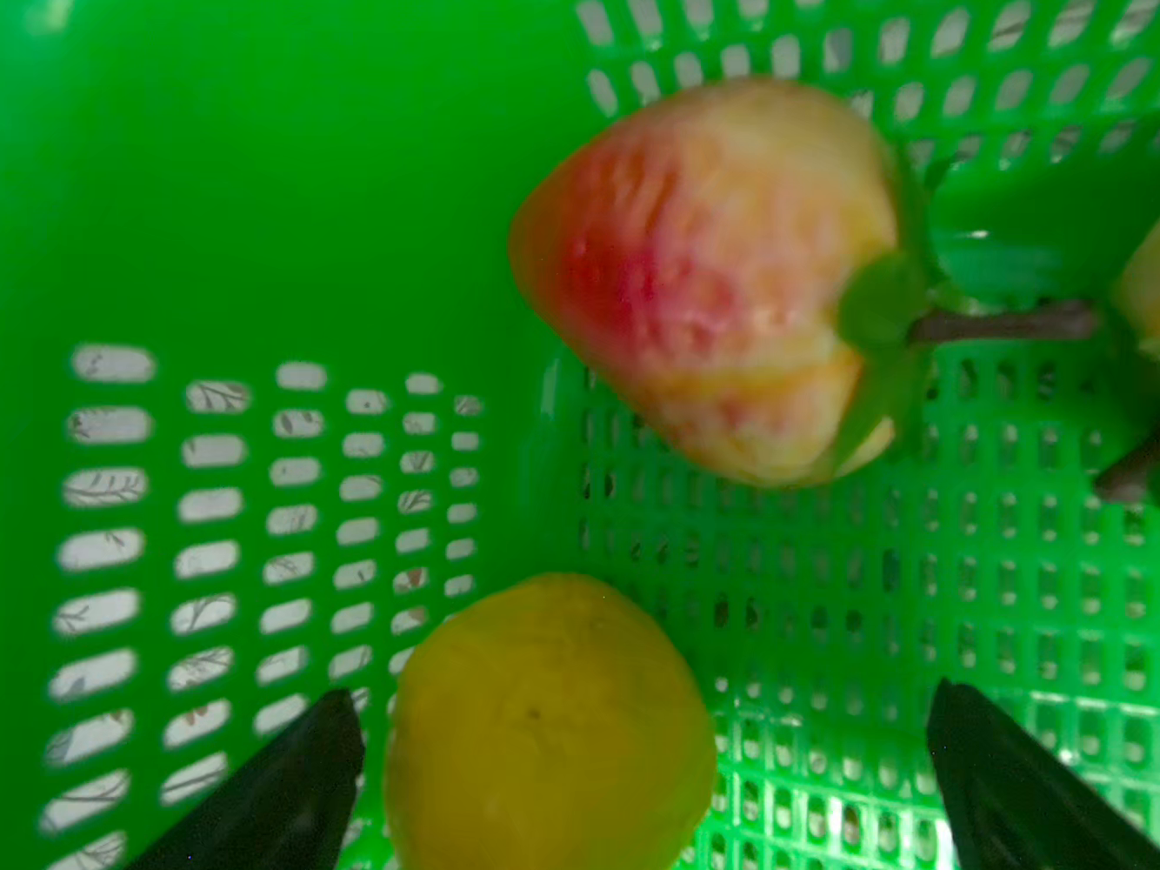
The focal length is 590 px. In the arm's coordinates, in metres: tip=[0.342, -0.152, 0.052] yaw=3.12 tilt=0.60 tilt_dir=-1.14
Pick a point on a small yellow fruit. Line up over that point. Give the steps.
Small yellow fruit: at (546, 732)
Going straight down, the gripper lands at: (640, 725)
Error right in the picture ≈ -0.012 m
Error up in the picture ≈ 0.002 m
Picture right, in the arm's axes = (cos(yaw), sin(yaw)) = (cos(3.12), sin(3.12)) = (-1.000, 0.022)
Picture up, in the arm's axes = (-sin(yaw), cos(yaw)) = (-0.022, -1.000)
Move = error right × picture right + error up × picture up = -0.012 × (-1.000, 0.022) + 0.002 × (-0.022, -1.000) = (0.012, -0.002) m
New position = tip + move = (0.342, -0.152) + (0.012, -0.002) = (0.354, -0.154) m
Distance to move = √(0.012² + (-0.002)²) = 0.012 m
Lined up before moving (within 0.02 m)? 0.012 < 0.02, so yes
